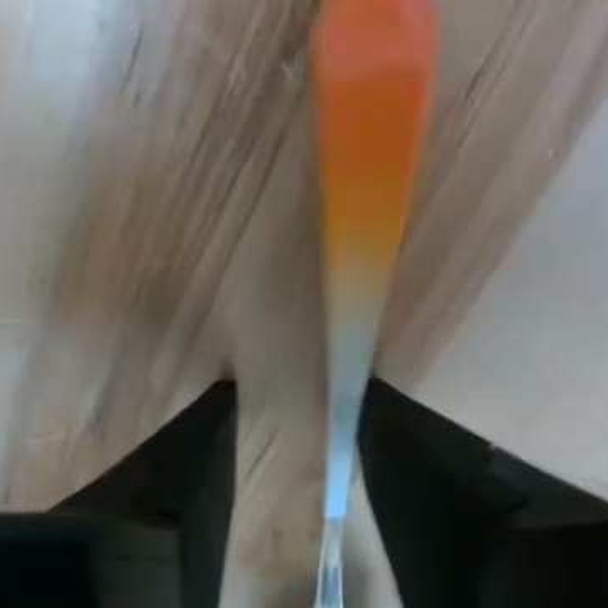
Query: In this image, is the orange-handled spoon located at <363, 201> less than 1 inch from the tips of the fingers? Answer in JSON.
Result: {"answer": false}
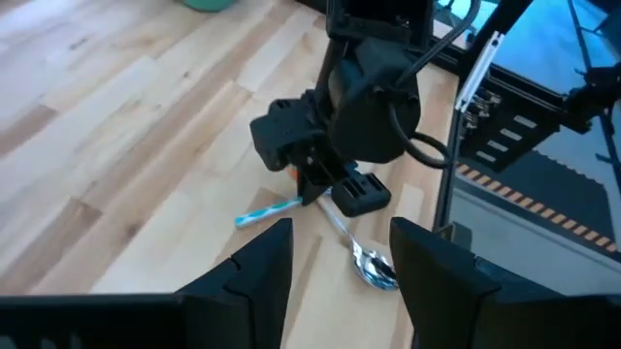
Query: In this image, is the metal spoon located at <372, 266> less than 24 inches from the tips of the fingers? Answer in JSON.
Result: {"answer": true}
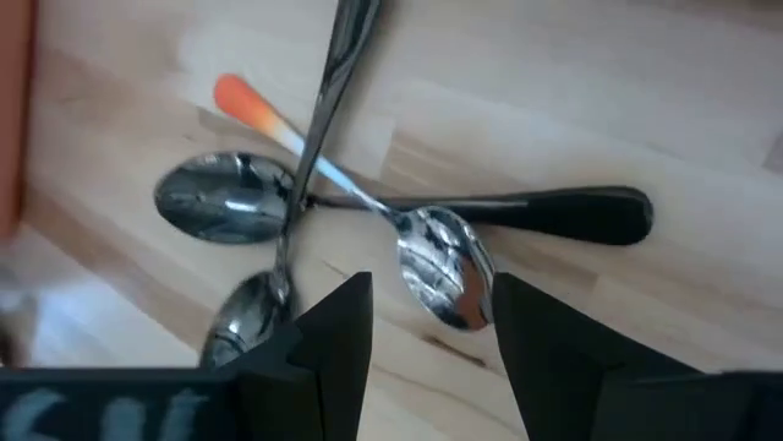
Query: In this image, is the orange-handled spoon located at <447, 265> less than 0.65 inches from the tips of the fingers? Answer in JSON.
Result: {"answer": false}
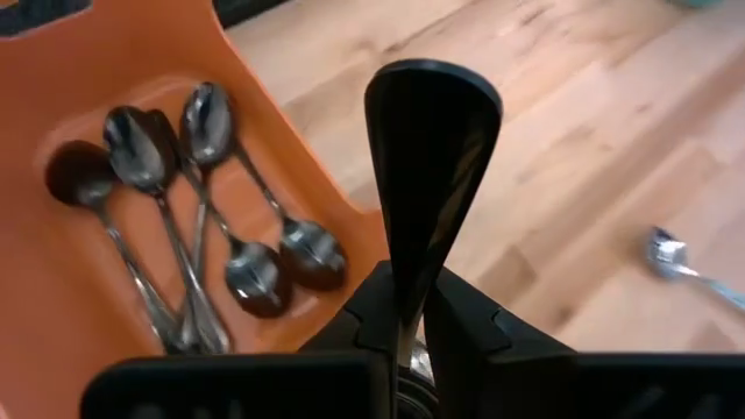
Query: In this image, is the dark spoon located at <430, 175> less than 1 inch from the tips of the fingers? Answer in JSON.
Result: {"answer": false}
